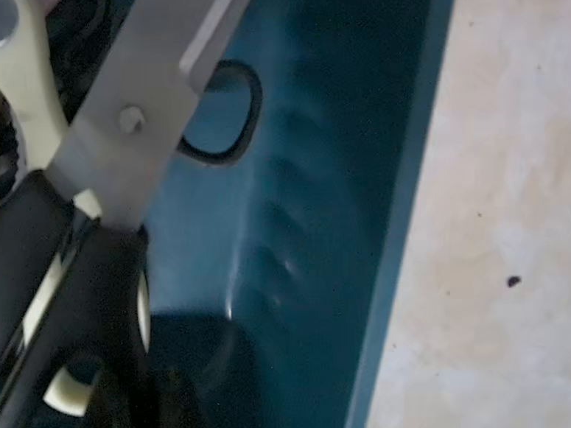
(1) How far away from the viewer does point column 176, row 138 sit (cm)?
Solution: 7.9 centimeters
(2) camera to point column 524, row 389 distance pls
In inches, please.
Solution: 10.3 inches
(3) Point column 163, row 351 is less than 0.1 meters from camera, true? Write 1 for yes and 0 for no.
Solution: 0
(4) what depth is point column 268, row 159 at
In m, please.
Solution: 0.180 meters
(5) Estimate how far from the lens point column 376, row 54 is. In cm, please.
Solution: 13.1 centimeters
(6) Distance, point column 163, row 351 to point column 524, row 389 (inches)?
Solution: 6.1 inches
